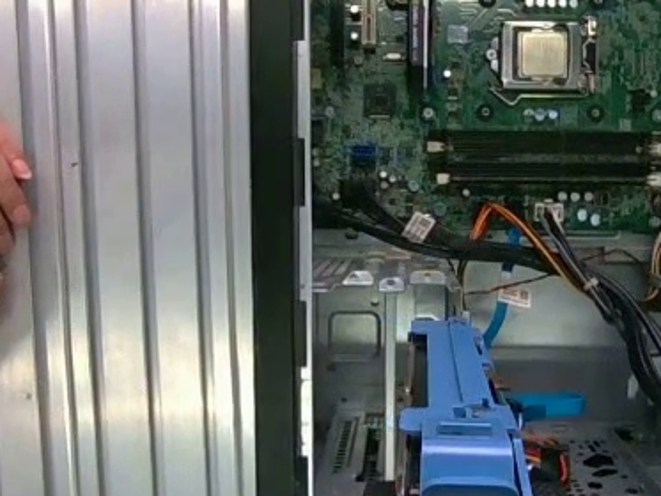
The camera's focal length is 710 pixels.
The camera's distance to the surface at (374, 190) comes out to 0.478 metres.
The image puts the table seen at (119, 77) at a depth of 0.513 metres.
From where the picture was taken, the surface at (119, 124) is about 0.516 metres away.
